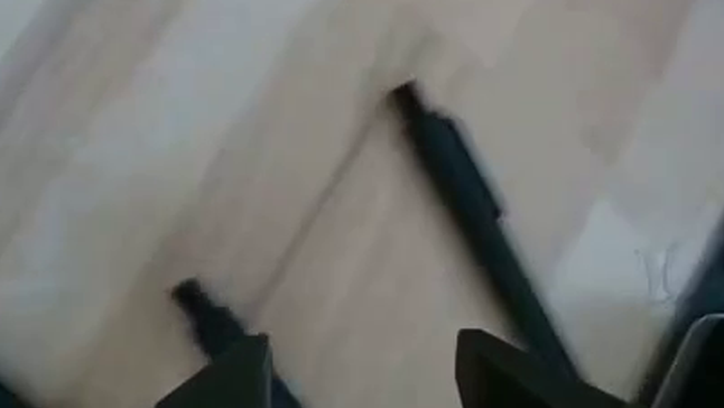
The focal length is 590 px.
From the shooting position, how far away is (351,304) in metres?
0.136

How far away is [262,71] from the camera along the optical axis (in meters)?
0.131

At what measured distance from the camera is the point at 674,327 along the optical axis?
174 mm

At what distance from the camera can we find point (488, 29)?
154 millimetres

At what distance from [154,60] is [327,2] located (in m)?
0.042

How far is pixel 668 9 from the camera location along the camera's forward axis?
17.8cm

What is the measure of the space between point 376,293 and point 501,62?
0.220 ft

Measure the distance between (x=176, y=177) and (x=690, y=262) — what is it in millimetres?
147

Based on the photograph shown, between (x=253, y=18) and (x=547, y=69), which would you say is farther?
(x=547, y=69)

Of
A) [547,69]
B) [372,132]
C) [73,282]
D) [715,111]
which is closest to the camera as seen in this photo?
[73,282]

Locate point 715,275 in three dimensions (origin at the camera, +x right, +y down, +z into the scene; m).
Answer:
(0.104, 0.021, 0.181)

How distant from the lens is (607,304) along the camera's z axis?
0.543ft

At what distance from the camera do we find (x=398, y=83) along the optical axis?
0.144m

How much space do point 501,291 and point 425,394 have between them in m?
0.032

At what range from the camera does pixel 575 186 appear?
0.163 meters

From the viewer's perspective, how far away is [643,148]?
0.565 feet

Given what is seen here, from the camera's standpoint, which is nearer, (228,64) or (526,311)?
(228,64)

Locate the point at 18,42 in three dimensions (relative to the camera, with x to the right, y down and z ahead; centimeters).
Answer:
(-6.8, -3.2, 11.2)

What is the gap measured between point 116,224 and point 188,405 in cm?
5.8

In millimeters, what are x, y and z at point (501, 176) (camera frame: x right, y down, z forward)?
(35, -7, 154)

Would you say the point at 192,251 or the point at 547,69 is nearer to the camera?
the point at 192,251

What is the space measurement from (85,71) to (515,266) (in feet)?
0.357

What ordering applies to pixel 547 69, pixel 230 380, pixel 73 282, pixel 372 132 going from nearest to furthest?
pixel 230 380, pixel 73 282, pixel 372 132, pixel 547 69
